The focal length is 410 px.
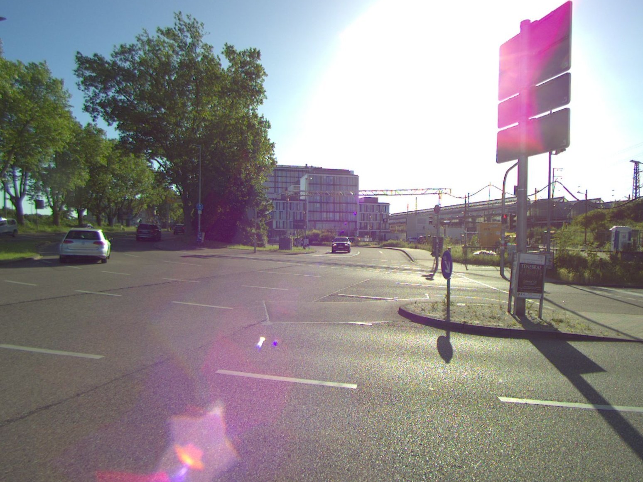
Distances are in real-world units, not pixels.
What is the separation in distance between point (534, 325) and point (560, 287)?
956 centimetres

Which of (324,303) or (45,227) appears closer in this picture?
(324,303)

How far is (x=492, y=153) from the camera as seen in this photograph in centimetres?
938

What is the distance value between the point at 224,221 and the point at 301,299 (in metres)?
34.8

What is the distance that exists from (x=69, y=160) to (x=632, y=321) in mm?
74179

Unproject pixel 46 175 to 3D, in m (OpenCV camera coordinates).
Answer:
(-42.13, -9.65, 63.60)

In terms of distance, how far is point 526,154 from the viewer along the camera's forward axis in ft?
27.5

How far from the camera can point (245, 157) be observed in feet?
141

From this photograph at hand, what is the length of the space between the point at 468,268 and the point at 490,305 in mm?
14917

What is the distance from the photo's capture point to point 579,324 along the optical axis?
295 inches

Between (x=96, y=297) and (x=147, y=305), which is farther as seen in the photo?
(x=96, y=297)

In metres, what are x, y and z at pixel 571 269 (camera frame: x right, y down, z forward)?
(12.34, 1.33, 19.92)

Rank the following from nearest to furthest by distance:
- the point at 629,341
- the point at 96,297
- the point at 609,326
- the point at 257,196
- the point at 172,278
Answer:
the point at 629,341 < the point at 609,326 < the point at 96,297 < the point at 172,278 < the point at 257,196

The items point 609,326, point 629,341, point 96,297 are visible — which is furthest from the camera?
point 96,297

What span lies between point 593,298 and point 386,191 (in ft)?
86.4

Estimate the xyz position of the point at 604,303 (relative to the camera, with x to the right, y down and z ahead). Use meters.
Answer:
(7.67, 1.62, 10.92)

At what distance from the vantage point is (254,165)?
172ft

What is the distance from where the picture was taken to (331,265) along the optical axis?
2067 cm

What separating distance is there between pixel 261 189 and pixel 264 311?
40.5 m

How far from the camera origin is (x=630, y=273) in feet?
62.2

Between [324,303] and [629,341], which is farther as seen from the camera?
[324,303]

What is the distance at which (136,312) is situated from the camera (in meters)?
7.26

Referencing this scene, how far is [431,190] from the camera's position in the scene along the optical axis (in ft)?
120
